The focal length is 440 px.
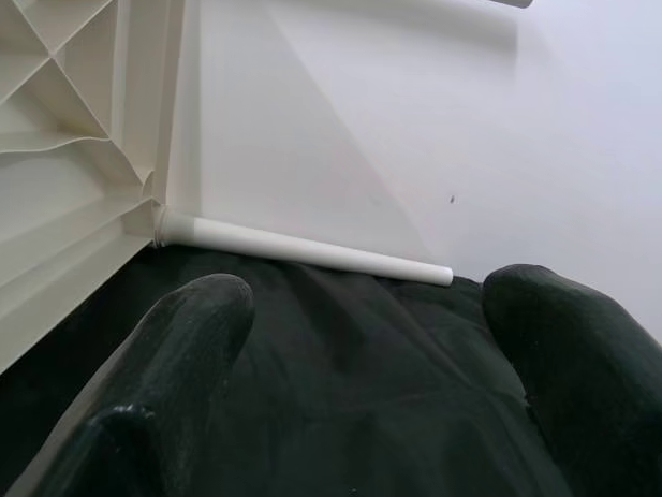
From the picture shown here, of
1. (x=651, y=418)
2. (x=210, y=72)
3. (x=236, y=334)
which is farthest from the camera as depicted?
(x=210, y=72)

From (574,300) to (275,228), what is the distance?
475 millimetres

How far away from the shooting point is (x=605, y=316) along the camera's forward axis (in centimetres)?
7.0

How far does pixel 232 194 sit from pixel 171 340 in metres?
0.466

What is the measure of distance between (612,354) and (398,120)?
49.1cm

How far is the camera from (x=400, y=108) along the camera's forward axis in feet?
1.702

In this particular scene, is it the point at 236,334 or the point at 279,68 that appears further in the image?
the point at 279,68

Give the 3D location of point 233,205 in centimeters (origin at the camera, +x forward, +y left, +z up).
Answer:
(52.1, 11.7, 5.2)

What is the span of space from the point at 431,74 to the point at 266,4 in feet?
0.665

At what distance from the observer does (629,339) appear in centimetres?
6.5

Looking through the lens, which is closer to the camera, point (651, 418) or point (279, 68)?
point (651, 418)

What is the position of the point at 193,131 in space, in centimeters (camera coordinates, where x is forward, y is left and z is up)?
(48.9, 15.5, 13.2)

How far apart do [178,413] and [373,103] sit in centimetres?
49.7

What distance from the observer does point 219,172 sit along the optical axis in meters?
0.510

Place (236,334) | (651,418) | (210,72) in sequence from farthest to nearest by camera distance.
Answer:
(210,72), (236,334), (651,418)

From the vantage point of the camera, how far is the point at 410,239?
0.565 m

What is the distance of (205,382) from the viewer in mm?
73

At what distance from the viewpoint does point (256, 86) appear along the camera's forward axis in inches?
19.38

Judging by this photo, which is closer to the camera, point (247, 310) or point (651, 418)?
point (651, 418)

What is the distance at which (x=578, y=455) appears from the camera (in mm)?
71

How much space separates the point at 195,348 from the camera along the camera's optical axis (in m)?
0.070

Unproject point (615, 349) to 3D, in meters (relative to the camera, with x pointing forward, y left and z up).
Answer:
(0.065, -0.042, -0.015)

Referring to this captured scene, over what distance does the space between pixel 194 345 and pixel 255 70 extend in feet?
1.554
